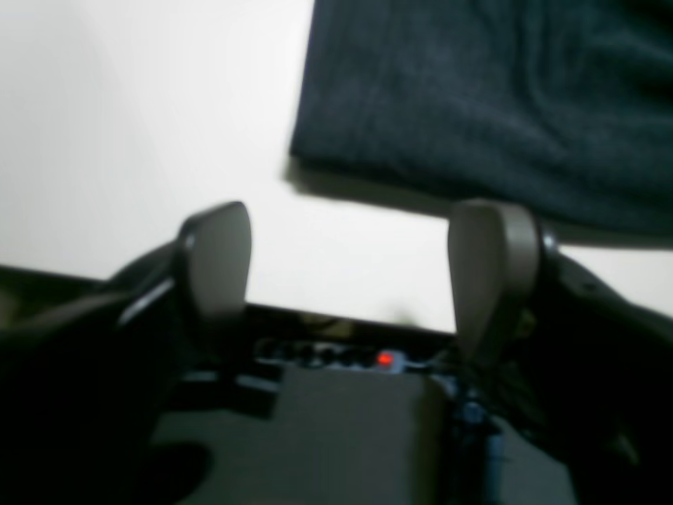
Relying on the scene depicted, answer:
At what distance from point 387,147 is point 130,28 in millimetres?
123

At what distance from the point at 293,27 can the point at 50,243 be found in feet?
0.445

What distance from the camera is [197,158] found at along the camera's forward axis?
162mm

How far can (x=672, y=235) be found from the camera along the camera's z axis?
0.153 meters

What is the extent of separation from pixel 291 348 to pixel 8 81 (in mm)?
166

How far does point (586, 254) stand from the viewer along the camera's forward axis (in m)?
0.154

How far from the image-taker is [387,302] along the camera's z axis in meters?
0.153

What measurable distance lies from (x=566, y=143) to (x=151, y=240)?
0.586 feet

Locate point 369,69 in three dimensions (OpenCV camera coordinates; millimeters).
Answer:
(15, -78, 163)

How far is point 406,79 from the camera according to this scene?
0.534 feet

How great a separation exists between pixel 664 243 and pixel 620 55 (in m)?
0.086

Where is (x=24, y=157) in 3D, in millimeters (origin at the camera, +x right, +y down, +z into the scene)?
(-130, -40, 165)

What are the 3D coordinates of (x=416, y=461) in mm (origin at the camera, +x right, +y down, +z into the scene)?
(31, 81, 145)

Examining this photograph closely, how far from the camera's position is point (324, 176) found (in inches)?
6.30

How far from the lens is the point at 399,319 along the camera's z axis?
152 mm

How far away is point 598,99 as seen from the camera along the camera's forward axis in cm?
16.2

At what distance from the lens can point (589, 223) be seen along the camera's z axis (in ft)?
0.506

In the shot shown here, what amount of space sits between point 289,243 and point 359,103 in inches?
2.58
